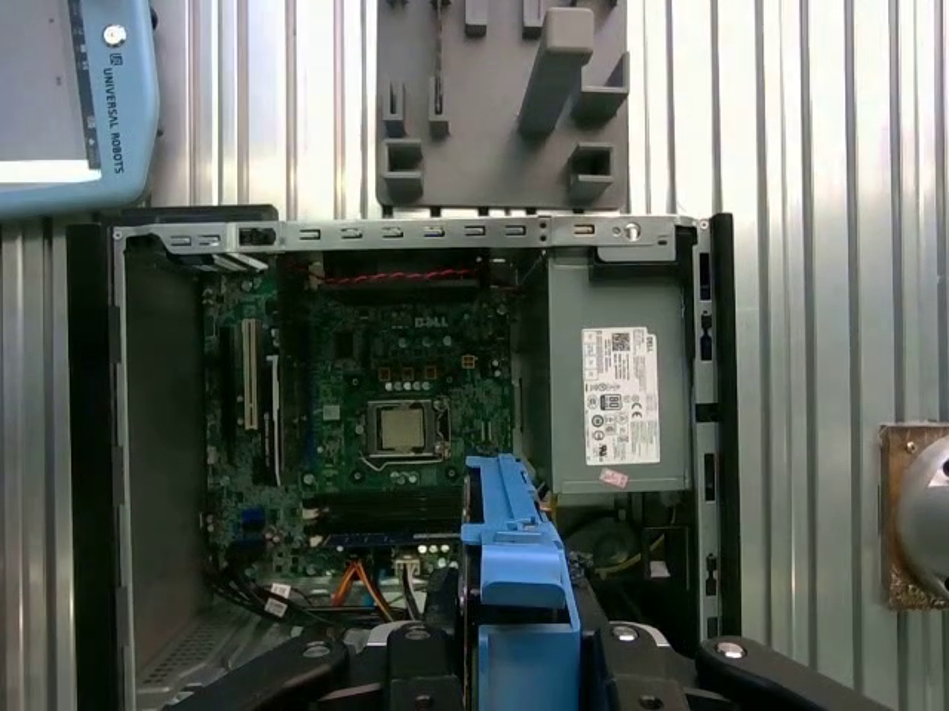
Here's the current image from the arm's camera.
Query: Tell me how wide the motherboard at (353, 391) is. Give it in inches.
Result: 10 in.
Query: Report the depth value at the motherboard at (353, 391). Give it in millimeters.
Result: 467 mm.
